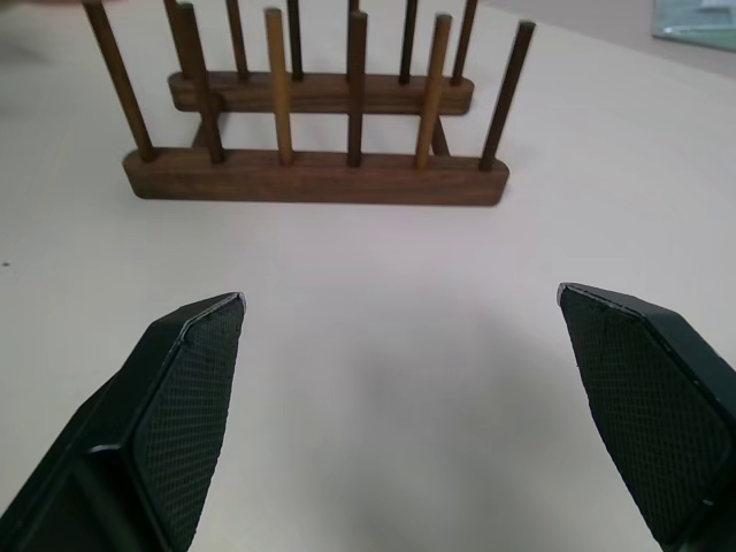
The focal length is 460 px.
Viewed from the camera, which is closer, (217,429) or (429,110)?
(217,429)

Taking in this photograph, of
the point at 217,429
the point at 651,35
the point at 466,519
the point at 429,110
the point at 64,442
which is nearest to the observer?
the point at 64,442

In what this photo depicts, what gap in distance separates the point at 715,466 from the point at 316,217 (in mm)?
212

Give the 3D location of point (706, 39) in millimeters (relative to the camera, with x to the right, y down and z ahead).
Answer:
(342, -235, 446)

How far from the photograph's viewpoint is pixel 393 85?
1.055 feet

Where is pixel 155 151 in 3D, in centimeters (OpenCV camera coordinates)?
(-11.6, -7.0, 25.3)

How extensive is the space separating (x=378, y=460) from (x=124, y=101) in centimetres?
20.3

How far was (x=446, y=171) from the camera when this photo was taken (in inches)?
9.99

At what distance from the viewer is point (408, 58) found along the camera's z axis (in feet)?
1.016

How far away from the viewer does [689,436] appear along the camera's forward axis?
6.3 cm

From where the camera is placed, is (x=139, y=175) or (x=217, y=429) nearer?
(x=217, y=429)

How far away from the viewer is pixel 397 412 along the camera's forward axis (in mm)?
168

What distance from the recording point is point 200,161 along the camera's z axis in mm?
252

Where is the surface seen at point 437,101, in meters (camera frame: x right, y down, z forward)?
(0.037, -0.086, 0.224)

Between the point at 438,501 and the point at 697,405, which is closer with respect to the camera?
the point at 697,405

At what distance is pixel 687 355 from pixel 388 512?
0.111 meters

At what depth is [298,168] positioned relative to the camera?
246 millimetres

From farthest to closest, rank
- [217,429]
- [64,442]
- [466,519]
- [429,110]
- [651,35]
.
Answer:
[651,35], [429,110], [466,519], [217,429], [64,442]

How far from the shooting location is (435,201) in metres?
0.260

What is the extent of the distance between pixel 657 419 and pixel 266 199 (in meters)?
0.221

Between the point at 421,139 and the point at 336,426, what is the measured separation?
15.3 centimetres

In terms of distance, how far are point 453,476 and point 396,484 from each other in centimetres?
1.9

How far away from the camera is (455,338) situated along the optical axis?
18.6 centimetres
